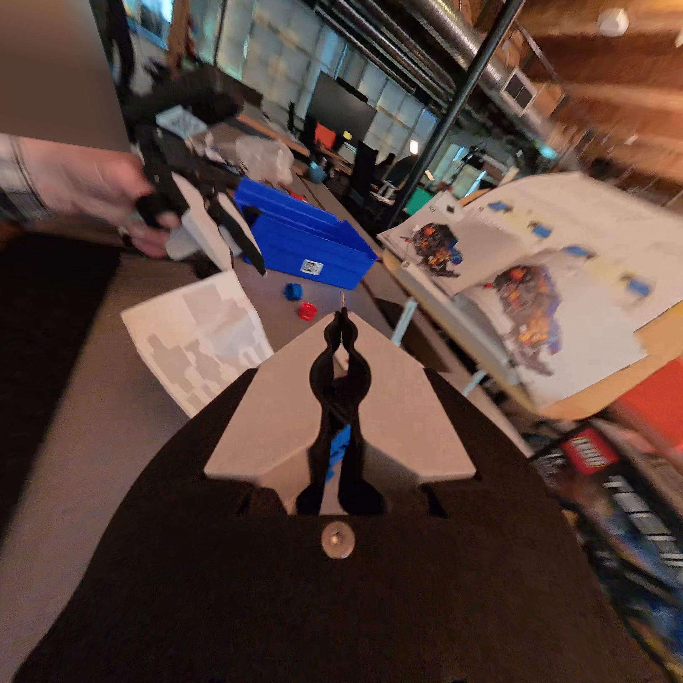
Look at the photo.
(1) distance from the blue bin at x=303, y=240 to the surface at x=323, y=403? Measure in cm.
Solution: 52.7 cm or so.
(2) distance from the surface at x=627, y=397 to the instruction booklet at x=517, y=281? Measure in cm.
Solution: 151.5 cm or so.
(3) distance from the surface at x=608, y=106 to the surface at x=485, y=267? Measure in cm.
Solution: 720.0 cm or so.
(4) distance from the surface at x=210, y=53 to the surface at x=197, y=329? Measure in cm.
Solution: 652.8 cm or so.
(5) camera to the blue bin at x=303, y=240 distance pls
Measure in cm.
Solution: I'd estimate 55.8 cm.
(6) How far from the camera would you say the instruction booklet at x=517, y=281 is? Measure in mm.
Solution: Estimated at 319 mm.
